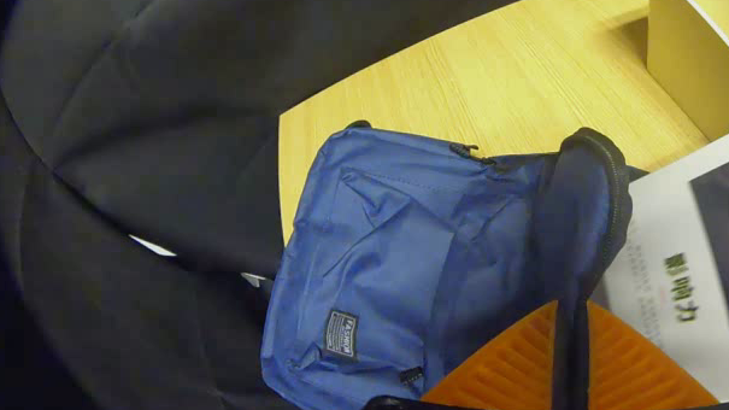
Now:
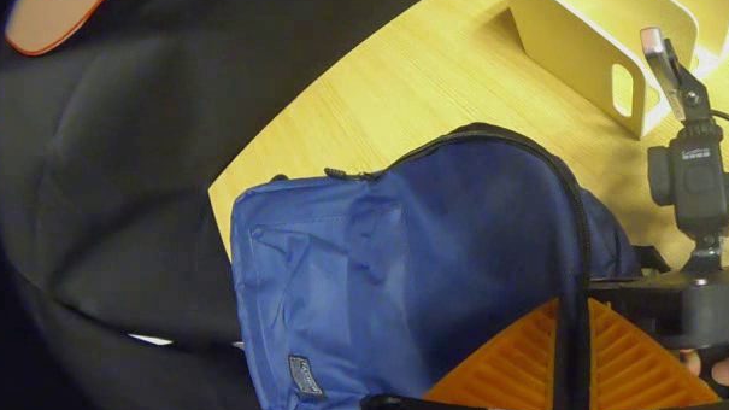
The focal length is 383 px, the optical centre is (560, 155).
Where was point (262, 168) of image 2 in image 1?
[345, 109]
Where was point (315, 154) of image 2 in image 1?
[406, 111]
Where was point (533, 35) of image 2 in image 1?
[660, 52]
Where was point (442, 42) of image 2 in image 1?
[564, 36]
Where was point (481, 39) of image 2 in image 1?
[603, 43]
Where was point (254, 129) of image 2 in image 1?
[345, 73]
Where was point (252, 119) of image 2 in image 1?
[346, 63]
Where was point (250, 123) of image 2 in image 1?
[342, 65]
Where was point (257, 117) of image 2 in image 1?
[352, 61]
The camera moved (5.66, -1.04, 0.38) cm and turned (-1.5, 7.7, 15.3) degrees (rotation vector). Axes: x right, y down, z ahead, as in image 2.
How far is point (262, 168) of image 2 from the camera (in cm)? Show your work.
Same point in image 1: (345, 109)
Lens distortion: too large to triangulate
Estimated depth ≈ 47.4 cm
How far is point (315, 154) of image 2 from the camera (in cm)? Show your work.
Same point in image 1: (406, 111)
Lens distortion: too large to triangulate
Estimated depth ≈ 47.0 cm
